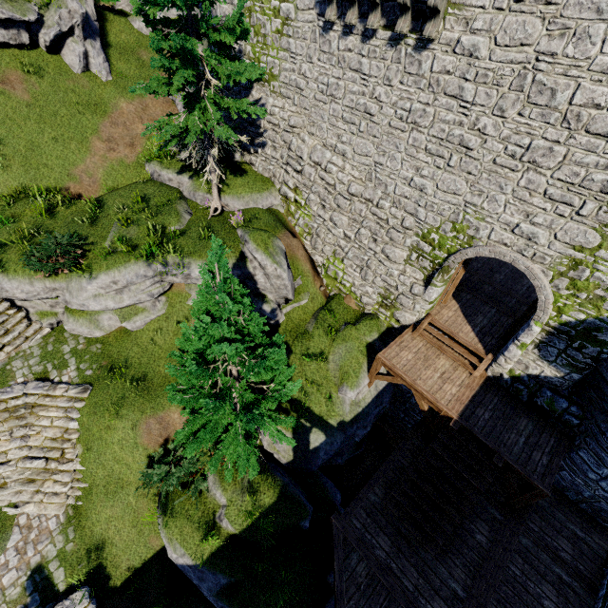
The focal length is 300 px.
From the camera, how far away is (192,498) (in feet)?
32.1

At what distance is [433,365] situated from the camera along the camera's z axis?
11.2 metres

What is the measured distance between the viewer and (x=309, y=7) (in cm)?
1012

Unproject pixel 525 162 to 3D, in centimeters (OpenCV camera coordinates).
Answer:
(567, -361, 777)

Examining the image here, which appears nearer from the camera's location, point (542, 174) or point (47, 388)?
point (542, 174)

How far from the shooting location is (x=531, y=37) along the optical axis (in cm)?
671

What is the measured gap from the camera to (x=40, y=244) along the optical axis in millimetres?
11820

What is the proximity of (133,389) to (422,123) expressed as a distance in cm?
1297

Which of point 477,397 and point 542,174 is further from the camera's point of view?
point 477,397

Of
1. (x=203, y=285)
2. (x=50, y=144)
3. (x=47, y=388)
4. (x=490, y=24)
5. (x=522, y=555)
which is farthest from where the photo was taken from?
(x=50, y=144)

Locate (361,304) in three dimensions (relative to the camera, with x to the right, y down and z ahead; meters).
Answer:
(2.58, 0.02, 13.62)

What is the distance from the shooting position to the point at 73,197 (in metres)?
14.1

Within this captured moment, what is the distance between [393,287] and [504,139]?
5.99m

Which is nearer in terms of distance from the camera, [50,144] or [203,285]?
[203,285]

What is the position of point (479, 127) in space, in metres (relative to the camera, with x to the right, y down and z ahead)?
(4.71, -4.73, 8.16)

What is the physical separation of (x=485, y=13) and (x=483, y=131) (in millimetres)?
2454

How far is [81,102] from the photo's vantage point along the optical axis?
15234 mm

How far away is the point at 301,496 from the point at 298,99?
590 inches

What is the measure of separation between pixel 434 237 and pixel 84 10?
19576mm

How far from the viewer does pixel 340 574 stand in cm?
851

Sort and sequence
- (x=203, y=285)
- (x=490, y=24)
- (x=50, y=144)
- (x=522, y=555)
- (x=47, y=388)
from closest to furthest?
1. (x=203, y=285)
2. (x=490, y=24)
3. (x=522, y=555)
4. (x=47, y=388)
5. (x=50, y=144)

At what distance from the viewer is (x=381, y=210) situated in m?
11.4

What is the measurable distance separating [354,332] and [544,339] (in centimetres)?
632
